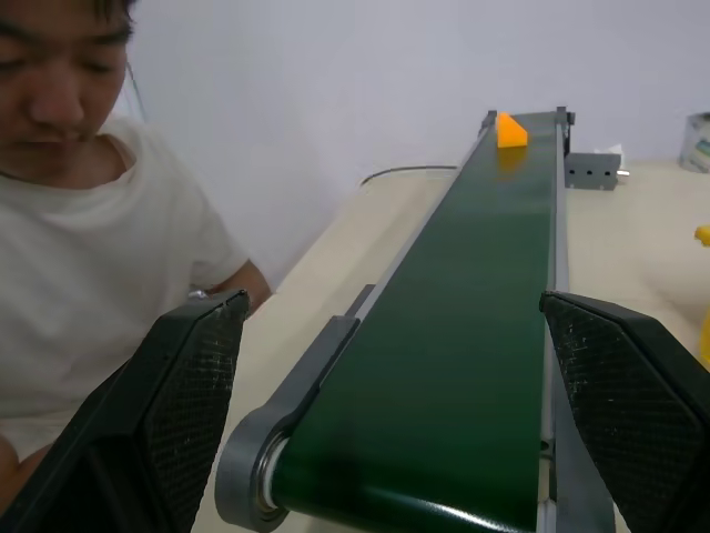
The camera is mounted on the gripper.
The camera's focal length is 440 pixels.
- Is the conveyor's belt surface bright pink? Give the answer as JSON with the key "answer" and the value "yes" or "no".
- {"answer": "no"}
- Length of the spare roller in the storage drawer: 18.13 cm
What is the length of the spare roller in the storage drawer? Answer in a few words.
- 18.13 cm
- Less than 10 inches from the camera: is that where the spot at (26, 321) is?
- No.
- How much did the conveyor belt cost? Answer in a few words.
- Can't tell from the photo.
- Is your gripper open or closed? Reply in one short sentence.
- My gripper is open.
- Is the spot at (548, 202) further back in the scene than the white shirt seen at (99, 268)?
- No.
